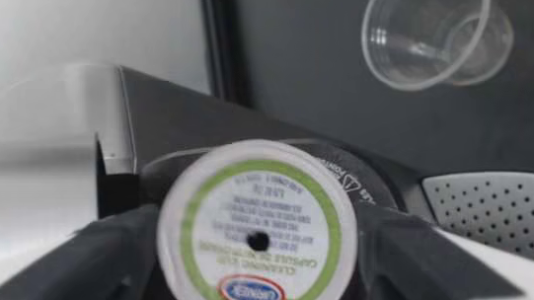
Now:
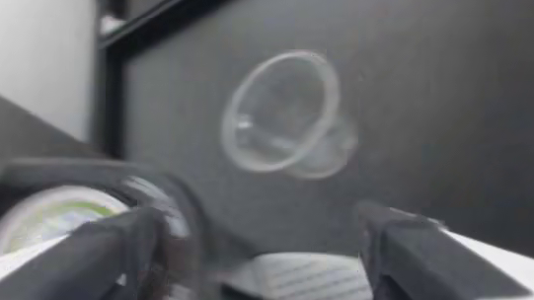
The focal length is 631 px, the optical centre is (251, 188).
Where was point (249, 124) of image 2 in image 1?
[386, 40]
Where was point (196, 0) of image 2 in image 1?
out of view
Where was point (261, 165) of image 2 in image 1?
[408, 84]
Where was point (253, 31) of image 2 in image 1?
out of view
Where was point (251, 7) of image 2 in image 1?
out of view
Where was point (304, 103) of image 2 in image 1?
[445, 2]
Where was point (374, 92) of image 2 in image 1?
out of view
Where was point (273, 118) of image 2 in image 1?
[413, 27]
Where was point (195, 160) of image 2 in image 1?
[327, 81]
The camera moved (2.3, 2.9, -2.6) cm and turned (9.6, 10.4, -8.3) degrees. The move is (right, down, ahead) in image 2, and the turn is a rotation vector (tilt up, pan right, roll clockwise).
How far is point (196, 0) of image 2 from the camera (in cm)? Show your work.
In image 1: out of view, so can't triangulate
Depth ≈ 63.8 cm
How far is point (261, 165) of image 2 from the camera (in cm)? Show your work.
In image 1: (408, 84)
Lens distortion: small
Without the rotation = (408, 84) rotated by (-9.6, -10.4, 8.3) degrees = (295, 207)
Shift in y = 207 - 165 = 42 px
Pixels from centre = 207 - 188 = 19 px
Depth = (focal length * move down - pixels from centre * move ahead) / shift = (631 * 2.9 - 19 * (-2.6)) / 42 = (1829.9 - (-49.4)) / 42 = 1879.3 / 42 = 44.7 cm
